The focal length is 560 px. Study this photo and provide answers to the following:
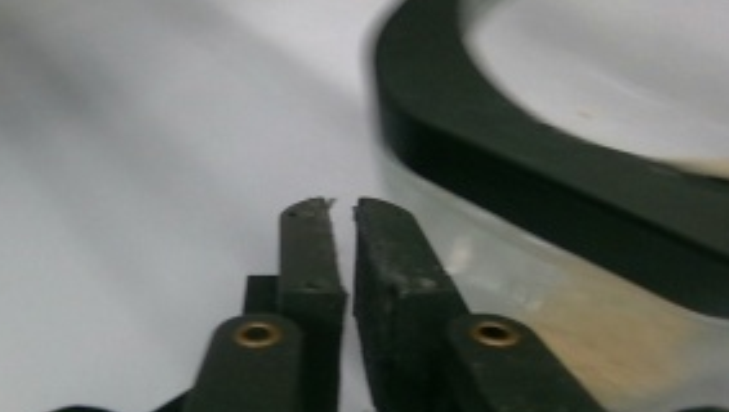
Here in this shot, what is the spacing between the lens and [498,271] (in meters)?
0.154

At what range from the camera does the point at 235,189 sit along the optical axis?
18.1cm

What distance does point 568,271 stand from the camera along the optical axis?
15.5 centimetres

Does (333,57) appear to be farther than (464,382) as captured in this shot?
Yes

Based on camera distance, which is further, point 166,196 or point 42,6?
point 42,6

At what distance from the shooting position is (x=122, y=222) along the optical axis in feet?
0.585

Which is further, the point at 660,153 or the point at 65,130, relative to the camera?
the point at 65,130

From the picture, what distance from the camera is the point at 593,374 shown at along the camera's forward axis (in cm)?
14.1

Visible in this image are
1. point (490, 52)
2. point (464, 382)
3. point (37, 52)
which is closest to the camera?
point (464, 382)

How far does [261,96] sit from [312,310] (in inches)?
5.48

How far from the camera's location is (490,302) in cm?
15.0

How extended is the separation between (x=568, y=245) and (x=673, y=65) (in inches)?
5.33

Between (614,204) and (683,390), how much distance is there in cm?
9.1

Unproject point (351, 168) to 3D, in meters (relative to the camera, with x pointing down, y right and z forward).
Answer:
(-0.012, -0.005, 0.180)

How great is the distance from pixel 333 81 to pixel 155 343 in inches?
4.24

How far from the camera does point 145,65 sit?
8.51 inches

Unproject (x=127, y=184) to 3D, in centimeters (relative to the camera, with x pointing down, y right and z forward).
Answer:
(-0.8, -8.2, 18.7)

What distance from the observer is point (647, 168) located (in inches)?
2.86

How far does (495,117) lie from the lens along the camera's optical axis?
0.078m

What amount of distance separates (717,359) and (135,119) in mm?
192

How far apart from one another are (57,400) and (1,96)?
138mm

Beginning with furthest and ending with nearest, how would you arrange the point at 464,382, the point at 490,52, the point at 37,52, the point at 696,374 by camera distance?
the point at 37,52
the point at 490,52
the point at 696,374
the point at 464,382

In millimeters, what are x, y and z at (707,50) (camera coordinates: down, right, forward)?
(-49, 107, 190)
